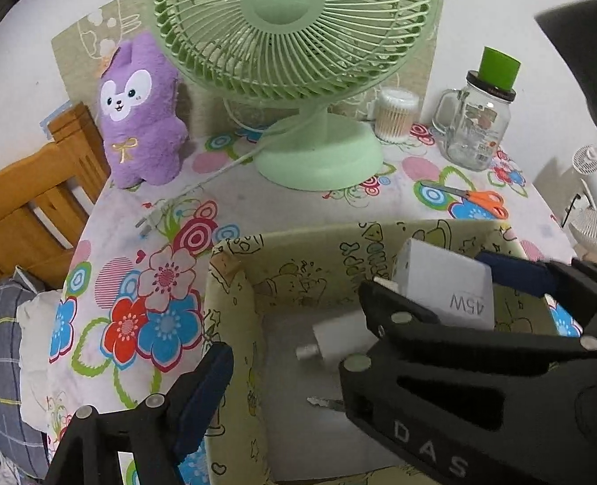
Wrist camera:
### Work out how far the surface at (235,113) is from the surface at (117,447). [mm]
~435 millimetres

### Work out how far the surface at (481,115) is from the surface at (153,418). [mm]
~419 millimetres

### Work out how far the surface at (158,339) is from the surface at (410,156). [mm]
~385 millimetres

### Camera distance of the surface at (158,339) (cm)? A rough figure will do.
~22 centimetres

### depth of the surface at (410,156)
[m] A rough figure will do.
~0.36 metres

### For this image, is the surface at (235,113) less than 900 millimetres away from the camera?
yes

